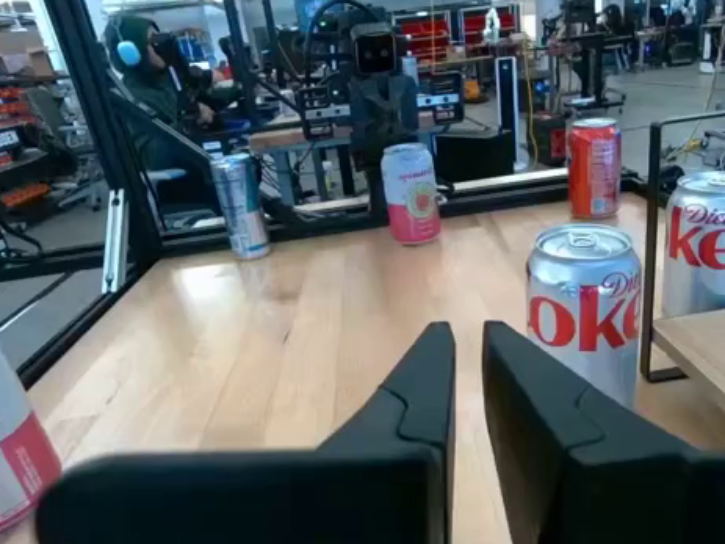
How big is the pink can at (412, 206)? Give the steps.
Actual size: about 12.3 cm
Endpoints: (404, 145), (418, 243)
Size in pixels = sqrt((418 - 404)^2 + (243 - 145)^2) = 99 px
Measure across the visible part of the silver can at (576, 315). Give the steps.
Actual size: about 5.8 cm
Endpoints: (528, 315), (639, 315)
Size in pixels = 639 - 528 = 111 px
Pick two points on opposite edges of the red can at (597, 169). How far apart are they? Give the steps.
Actual size: about 6.3 cm
Endpoints: (569, 169), (620, 169)
Size in pixels = 620 - 569 = 51 px
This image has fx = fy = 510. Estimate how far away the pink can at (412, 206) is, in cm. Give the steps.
Distance from the camera = focal length * actual size / size in pixels = 510 * 12.3 / 99 = 63.4 cm
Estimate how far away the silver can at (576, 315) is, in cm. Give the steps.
Distance from the camera = focal length * actual size / size in pixels = 510 * 5.8 / 111 = 26.6 cm
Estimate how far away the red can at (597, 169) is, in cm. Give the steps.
Distance from the camera = focal length * actual size / size in pixels = 510 * 6.3 / 51 = 63.0 cm
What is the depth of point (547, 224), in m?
0.675
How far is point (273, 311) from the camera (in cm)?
53.7
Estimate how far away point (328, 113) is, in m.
0.568
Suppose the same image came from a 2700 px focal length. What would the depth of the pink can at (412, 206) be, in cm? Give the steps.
Distance from the camera = focal length * actual size / size in pixels = 2700 * 12.3 / 99 = 335.5 cm
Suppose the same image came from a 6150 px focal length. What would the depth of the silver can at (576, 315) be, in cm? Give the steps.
Distance from the camera = focal length * actual size / size in pixels = 6150 * 5.8 / 111 = 321.4 cm
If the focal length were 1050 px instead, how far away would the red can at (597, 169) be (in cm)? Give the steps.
Distance from the camera = focal length * actual size / size in pixels = 1050 * 6.3 / 51 = 129.7 cm
